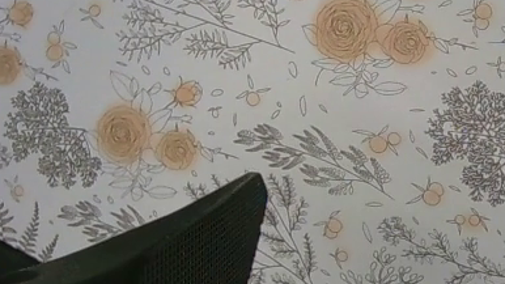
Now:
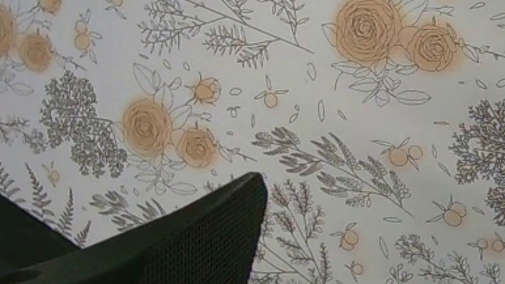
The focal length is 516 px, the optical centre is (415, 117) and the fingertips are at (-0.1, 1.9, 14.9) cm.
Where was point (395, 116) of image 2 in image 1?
[374, 106]
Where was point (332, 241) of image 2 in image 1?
[316, 231]
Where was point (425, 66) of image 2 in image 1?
[400, 59]
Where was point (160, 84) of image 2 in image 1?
[138, 90]
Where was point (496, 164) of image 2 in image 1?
[469, 144]
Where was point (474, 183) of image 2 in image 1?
[449, 163]
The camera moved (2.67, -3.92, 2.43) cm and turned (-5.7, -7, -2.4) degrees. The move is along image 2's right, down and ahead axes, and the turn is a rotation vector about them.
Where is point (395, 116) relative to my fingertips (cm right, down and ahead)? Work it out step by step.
In image 1: (374, 106)
Lens distortion: small
Without the rotation = (374, 106) rotated by (5.7, 7, 2.4) degrees = (439, 54)
Shift in y = 54 − 116 = -62 px
Pixels from centre = 54 − 117 = -63 px
Depth = (focal length × move down − pixels from centre × move ahead) / shift = (516 × (-3.92) − (-63) × 2.43) / (-62) = (-2022.72 − (-153.09)) / (-62) = -1869.63 / (-62) = 30.2 cm
Right of the camera = (x − centre x) × depth / focal length = (395 − 415) × 30.2 / 516 = -1.2 cm
Down from the camera = (y − centre y) × depth / focal length = (116 − 117) × 30.2 / 516 = -0.1 cm
Offset = (right, down, depth) − fingertips = (-1.2, -0.1, 30.2) − (-0.1, 1.9, 14.9) = (-1.1, -2.0, 15.3) cm
Between the fingers? no
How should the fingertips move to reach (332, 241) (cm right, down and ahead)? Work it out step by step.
In image 1: (316, 231)
Lens distortion: small
Without the rotation = (316, 231) rotated by (5.7, 7, 2.4) degrees = (378, 174)
Shift in y = 174 − 241 = -67 px
Pixels from centre = 174 − 117 = 57 px
Depth = (focal length × move down − pixels from centre × move ahead) / shift = (516 × (-3.92) − 57 × 2.43) / (-67) = (-2022.72 − 138.51) / (-67) = -2161.23 / (-67) = 32.3 cm
Right of the camera = (x − centre x) × depth / focal length = (332 − 415) × 32.3 / 516 = -5.2 cm
Down from the camera = (y − centre y) × depth / focal length = (241 − 117) × 32.3 / 516 = 7.8 cm
Offset = (right, down, depth) − fingertips = (-5.2, 7.8, 32.3) − (-0.1, 1.9, 14.9) = (-5.1, 5.9, 17.4) cm
Between the fingers? no
